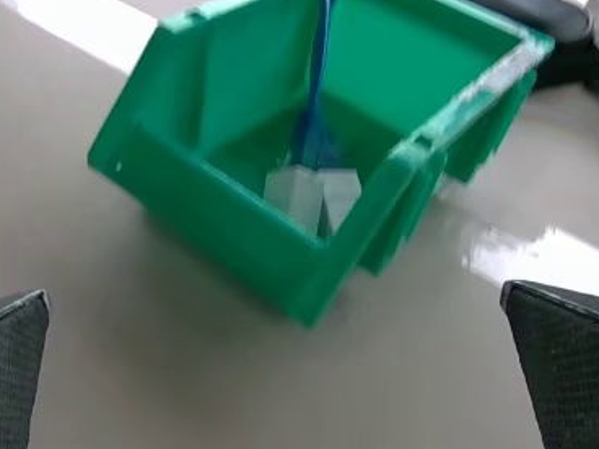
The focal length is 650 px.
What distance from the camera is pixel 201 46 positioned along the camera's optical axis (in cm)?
26.3

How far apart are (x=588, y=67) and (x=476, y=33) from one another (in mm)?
172

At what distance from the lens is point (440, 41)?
1.148ft

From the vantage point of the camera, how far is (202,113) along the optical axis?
0.288 m

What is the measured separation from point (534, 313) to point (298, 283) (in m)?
0.148

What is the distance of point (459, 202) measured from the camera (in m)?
0.347

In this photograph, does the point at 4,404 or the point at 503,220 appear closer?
the point at 4,404

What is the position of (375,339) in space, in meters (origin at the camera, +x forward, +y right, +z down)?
(0.262, 0.030, 0.046)

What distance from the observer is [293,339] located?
253 mm

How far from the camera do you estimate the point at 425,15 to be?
349 millimetres

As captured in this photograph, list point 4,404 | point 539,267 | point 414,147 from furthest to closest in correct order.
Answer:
point 539,267, point 414,147, point 4,404

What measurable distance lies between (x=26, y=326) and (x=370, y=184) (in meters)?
0.155

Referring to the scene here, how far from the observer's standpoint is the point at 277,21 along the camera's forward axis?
11.78 inches

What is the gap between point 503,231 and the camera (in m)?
0.337

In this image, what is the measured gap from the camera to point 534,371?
0.098 metres

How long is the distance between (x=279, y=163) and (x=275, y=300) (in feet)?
0.315

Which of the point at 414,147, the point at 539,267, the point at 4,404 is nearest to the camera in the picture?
the point at 4,404

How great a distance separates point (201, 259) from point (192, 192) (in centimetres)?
3.1

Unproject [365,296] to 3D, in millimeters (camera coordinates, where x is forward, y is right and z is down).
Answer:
(278, 27, 31)

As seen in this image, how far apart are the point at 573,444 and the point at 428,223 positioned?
9.64 inches

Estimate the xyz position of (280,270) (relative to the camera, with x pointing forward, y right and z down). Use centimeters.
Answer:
(24.5, -0.8, 1.8)

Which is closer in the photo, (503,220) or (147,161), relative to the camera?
(147,161)

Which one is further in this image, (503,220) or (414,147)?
(503,220)
